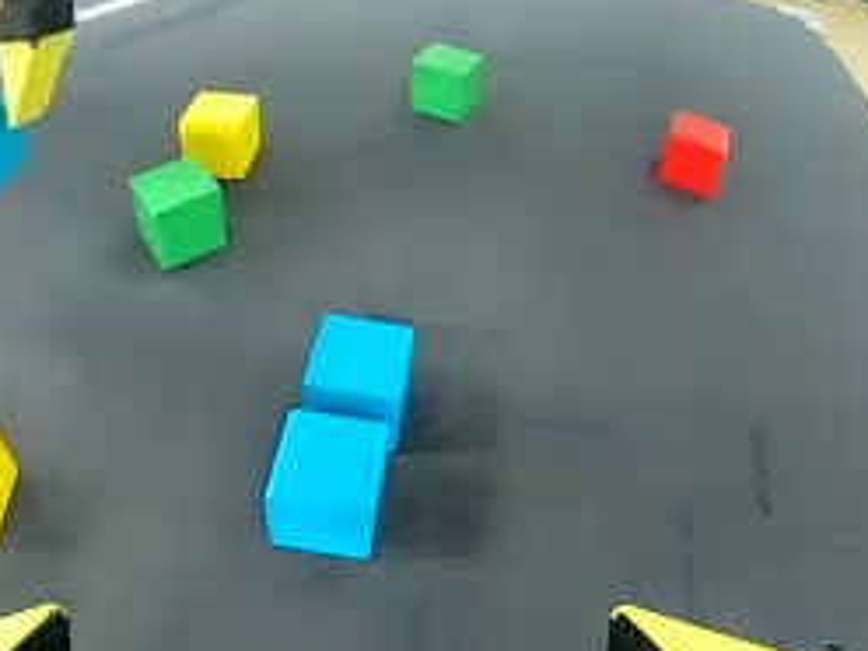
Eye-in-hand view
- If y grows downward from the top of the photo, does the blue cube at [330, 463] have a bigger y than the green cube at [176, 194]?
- Yes.
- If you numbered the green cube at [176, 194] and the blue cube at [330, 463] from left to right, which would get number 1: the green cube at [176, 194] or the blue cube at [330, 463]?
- The green cube.
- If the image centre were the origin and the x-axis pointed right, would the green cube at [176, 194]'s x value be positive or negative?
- Negative.
